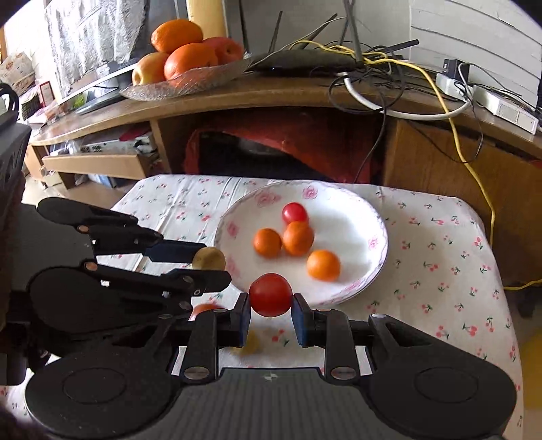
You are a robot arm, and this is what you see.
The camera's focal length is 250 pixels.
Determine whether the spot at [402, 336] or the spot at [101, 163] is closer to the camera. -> the spot at [402, 336]
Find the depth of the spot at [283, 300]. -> 14.4 cm
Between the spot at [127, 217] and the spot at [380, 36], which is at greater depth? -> the spot at [380, 36]
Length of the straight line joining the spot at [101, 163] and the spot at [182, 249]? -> 45.6 cm
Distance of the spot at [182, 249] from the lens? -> 19.1 cm
